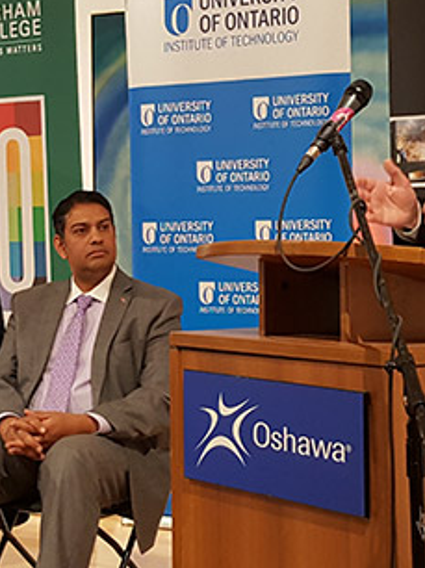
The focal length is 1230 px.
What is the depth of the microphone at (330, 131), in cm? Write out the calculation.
Edges: (370, 82), (296, 171)
Physical span across the line of sight ≈ 19.8 cm
Apparent span = √((370 - 296)² + (171 - 82)²) = 116 px
Depth = focal length · physical span / apparent span = 1230 · 19.8 / 116 = 209.9 cm
